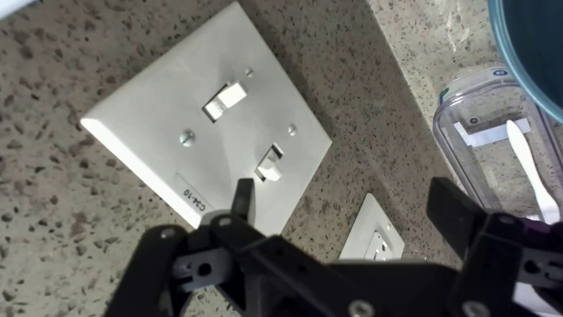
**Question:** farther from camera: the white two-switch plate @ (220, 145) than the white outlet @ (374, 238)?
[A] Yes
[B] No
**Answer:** [B]

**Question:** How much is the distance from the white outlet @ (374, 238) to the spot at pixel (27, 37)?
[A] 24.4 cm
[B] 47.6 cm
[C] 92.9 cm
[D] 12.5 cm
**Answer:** [A]

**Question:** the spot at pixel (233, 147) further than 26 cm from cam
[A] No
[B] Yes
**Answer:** [A]

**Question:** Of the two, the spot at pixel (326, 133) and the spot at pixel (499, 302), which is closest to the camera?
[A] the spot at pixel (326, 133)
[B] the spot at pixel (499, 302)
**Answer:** [B]

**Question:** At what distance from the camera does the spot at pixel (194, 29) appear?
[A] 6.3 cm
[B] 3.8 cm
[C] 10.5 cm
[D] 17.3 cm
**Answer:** [D]

